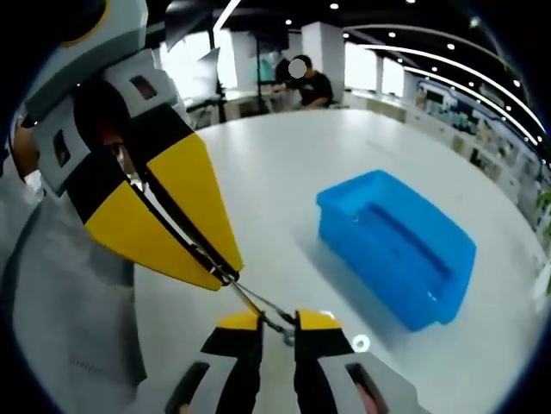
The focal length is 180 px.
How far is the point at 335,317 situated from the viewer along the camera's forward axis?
0.139m

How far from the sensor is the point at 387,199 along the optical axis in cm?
21.6

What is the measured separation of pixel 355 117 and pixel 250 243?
0.798 metres

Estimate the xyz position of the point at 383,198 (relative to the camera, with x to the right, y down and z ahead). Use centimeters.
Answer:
(14.6, -2.9, 22.2)

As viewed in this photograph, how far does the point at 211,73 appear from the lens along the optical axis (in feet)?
1.800

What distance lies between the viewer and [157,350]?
0.110 meters

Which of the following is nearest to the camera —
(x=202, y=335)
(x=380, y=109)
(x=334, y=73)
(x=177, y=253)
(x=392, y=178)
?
(x=177, y=253)

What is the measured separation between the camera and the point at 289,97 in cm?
196.1

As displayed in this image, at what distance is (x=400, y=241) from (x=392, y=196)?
0.202 feet

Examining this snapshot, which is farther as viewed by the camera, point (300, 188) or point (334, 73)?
point (334, 73)

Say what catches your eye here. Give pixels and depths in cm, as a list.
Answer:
- container [396,246]: 18.6 cm

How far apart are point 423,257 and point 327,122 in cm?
58.0

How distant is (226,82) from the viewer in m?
2.882

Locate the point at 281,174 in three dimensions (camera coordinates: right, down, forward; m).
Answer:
(0.005, -0.079, 0.313)

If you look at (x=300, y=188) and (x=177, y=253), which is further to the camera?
(x=300, y=188)

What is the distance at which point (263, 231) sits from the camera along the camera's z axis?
0.713 ft

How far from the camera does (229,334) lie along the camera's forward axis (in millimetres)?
72

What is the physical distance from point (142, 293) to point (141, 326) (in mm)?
41
